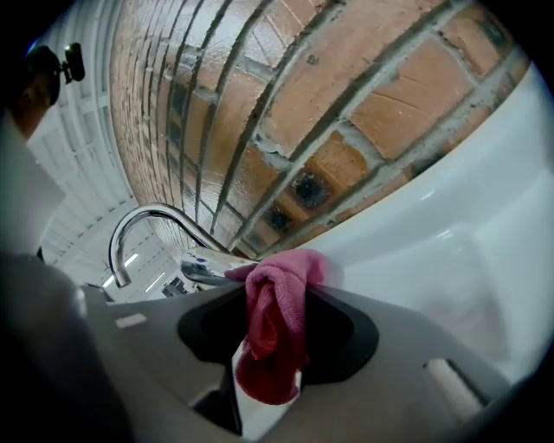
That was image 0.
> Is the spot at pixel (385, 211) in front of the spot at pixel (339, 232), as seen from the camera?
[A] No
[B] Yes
B
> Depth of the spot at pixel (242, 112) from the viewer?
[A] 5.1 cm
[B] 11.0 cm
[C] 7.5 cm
B
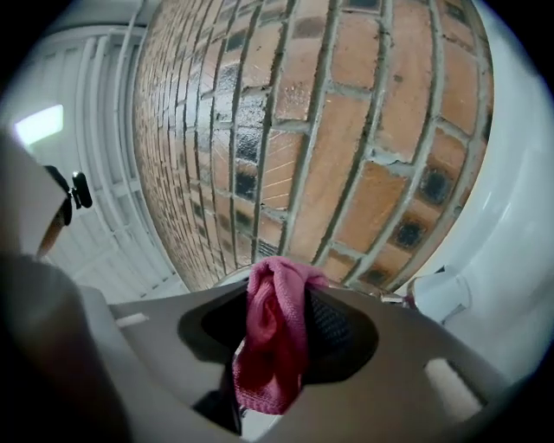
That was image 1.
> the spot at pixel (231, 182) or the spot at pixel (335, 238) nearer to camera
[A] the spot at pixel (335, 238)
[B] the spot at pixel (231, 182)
A
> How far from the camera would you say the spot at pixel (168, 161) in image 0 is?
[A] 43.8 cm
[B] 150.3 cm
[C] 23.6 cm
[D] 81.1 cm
C
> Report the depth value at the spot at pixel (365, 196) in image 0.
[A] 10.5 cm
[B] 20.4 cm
A
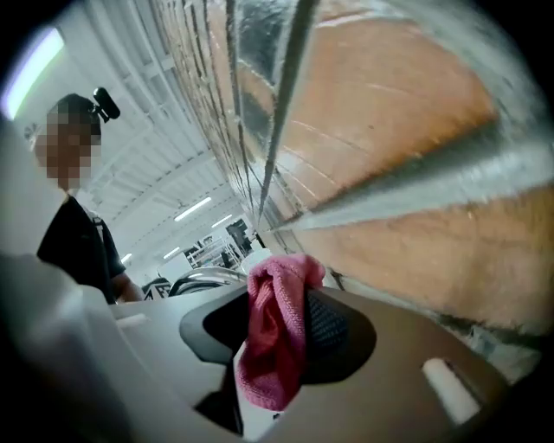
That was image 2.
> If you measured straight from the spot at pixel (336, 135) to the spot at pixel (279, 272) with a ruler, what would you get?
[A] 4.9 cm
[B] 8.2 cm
B
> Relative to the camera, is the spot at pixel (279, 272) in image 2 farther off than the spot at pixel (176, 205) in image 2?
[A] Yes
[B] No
B
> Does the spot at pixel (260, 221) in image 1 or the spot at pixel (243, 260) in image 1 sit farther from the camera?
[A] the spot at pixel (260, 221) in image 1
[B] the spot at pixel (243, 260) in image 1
B
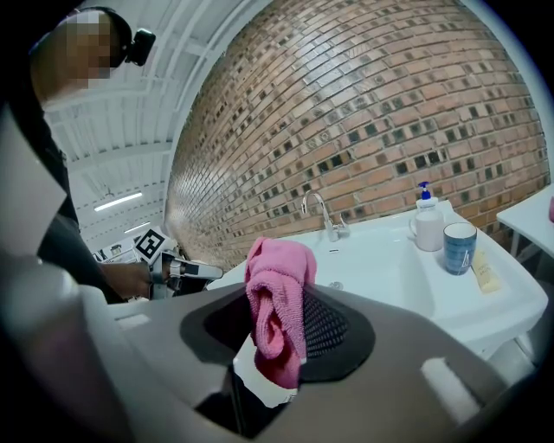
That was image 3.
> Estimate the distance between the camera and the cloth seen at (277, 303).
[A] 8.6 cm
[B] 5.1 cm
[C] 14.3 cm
A
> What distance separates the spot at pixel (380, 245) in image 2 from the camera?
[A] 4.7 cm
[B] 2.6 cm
A
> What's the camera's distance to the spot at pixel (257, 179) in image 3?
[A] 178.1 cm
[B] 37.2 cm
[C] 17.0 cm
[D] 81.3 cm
D
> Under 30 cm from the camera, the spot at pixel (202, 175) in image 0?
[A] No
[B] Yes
B
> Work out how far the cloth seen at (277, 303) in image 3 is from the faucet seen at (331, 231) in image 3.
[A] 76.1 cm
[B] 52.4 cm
B
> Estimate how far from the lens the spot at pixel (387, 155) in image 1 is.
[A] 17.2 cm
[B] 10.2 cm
B
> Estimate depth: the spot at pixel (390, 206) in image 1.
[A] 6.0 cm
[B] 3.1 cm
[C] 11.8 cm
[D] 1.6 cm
C
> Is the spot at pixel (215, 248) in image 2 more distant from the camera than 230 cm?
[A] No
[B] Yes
B
